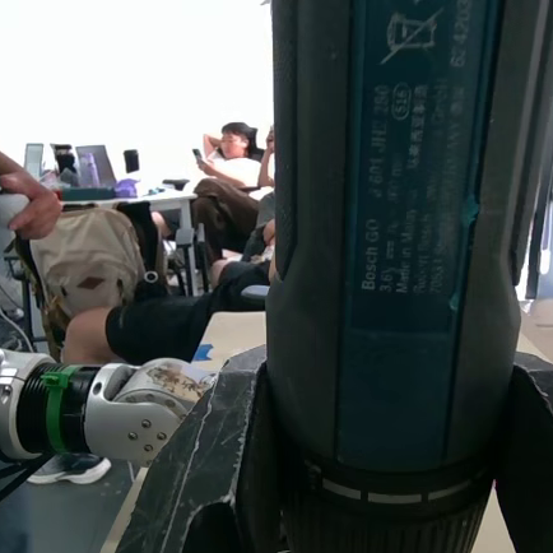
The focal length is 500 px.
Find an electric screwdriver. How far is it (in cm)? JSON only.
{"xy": [412, 102], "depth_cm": 5.6}
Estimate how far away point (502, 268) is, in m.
0.063
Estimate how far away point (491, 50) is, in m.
0.055
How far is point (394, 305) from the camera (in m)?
0.062
